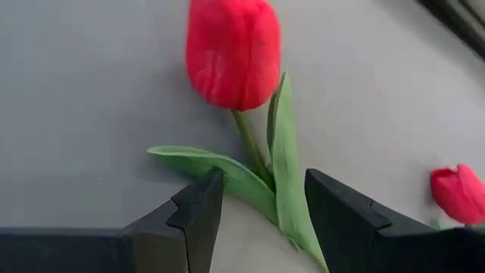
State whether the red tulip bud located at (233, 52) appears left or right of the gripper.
left
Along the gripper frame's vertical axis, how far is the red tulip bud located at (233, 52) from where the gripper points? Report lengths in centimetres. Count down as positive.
-5.4
